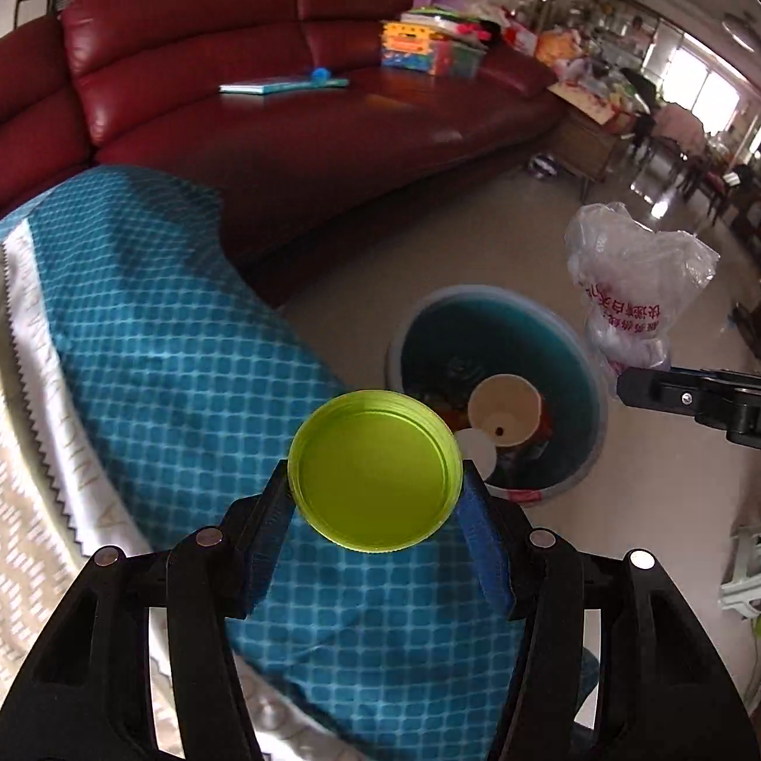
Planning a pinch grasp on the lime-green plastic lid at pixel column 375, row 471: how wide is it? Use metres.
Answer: 0.058 m
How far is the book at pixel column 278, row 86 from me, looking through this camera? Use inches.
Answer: 24.4 in
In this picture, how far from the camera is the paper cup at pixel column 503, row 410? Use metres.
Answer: 0.335 m
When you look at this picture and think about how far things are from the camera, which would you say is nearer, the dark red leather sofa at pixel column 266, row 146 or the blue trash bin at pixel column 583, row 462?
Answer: The blue trash bin
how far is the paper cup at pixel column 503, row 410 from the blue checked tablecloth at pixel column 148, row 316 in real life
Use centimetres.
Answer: 31.5 cm
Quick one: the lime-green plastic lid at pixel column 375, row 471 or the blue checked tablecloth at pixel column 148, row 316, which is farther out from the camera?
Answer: The blue checked tablecloth
